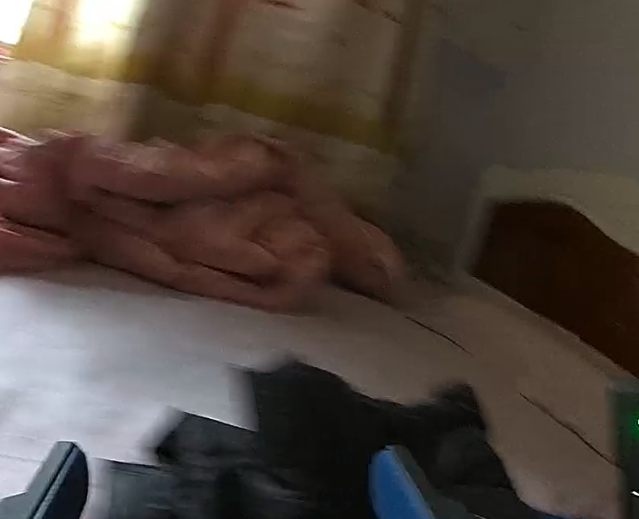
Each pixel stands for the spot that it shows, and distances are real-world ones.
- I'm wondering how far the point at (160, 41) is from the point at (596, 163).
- about 127.4 cm
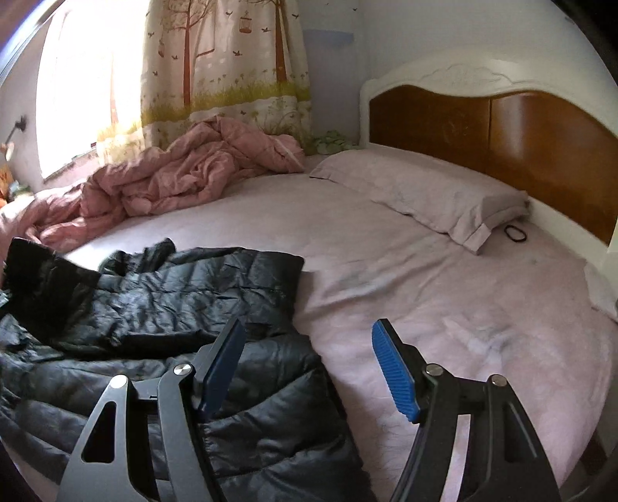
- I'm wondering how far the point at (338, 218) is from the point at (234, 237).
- about 22.1 cm
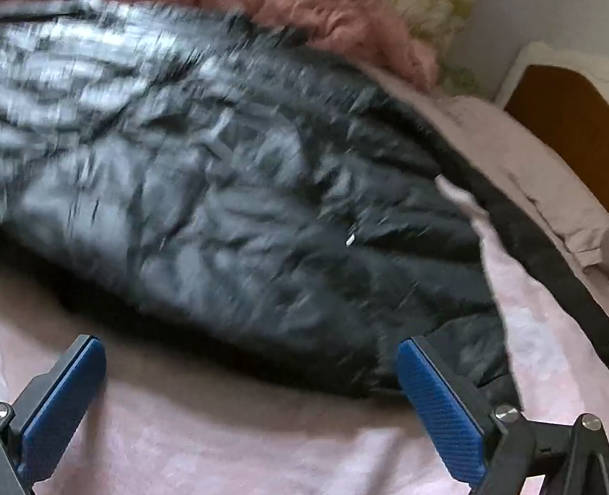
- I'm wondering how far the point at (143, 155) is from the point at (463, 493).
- about 25.2 cm
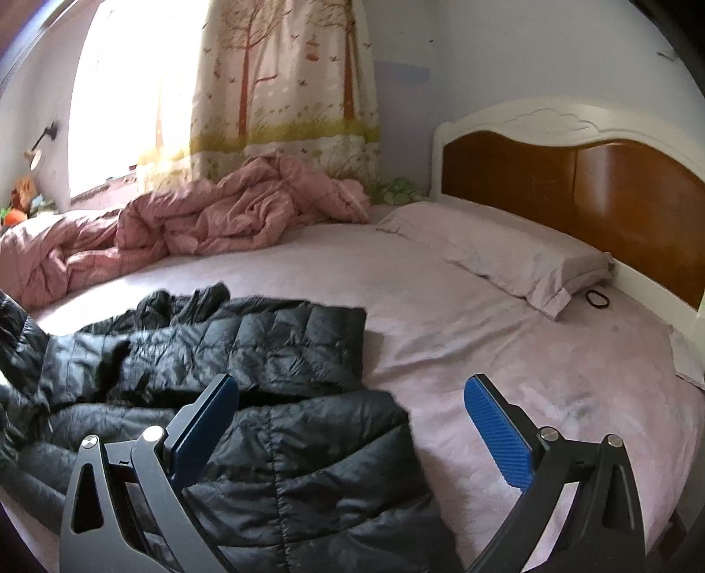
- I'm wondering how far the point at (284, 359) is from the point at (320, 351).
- about 3.8 cm
